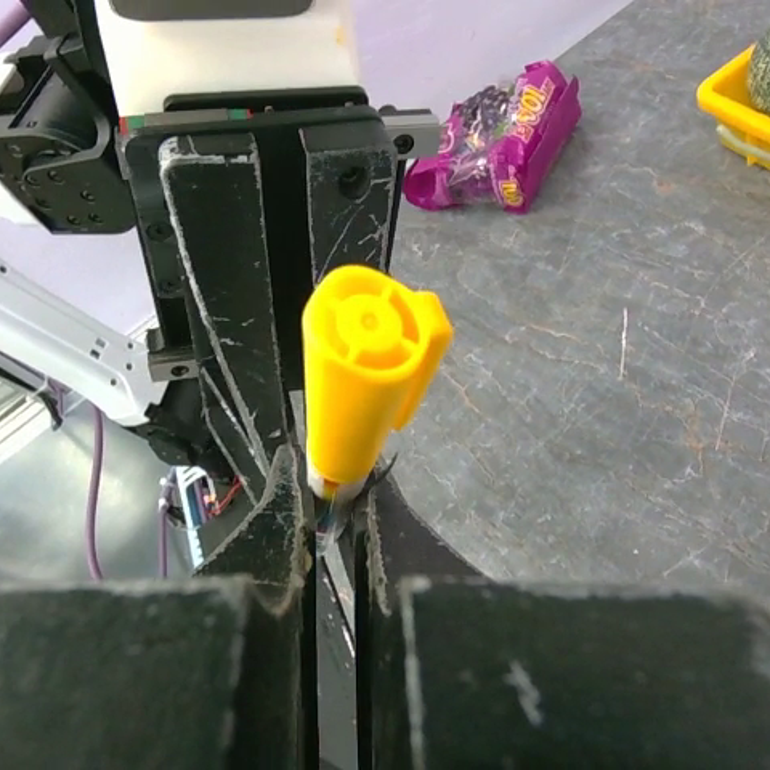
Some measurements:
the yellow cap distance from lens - 0.072m
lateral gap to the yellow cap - 0.005m to the right
